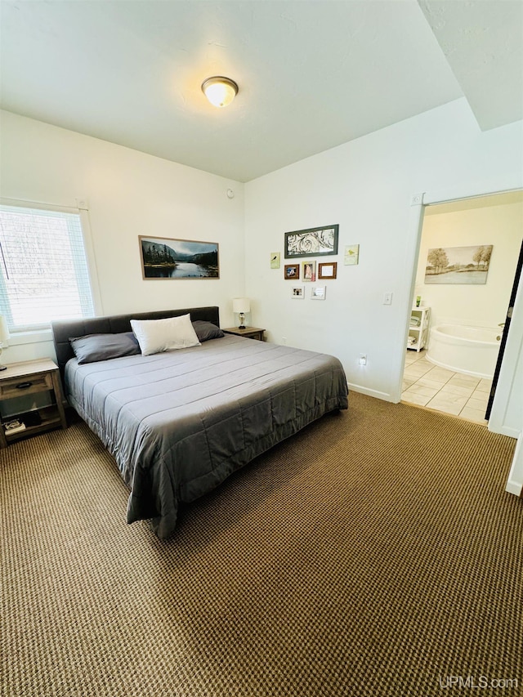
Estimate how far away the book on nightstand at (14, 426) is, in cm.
227.1
